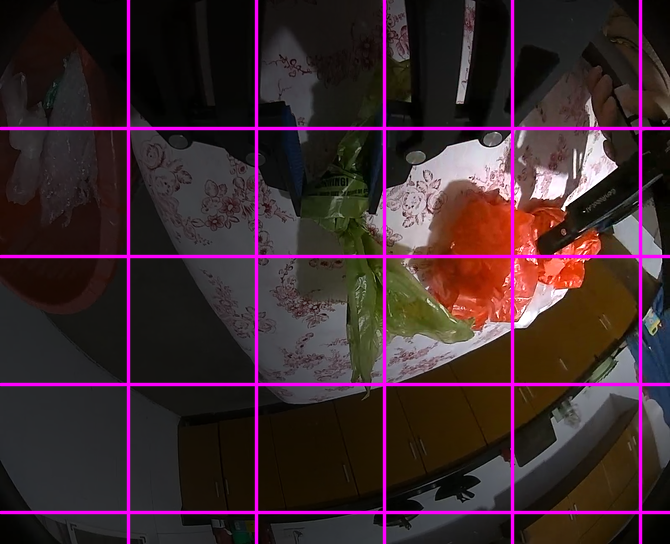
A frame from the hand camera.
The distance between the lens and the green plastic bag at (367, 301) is 0.115 m.
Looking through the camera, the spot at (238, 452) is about 1.237 m away.
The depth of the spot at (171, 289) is 0.750 m.
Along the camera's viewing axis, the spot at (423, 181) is 0.146 m out.
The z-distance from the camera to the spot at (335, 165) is 0.102 m.
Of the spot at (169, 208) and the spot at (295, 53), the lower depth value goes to the spot at (295, 53).
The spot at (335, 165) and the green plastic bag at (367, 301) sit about 0.061 m from each other.
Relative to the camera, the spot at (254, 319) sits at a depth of 0.191 m.
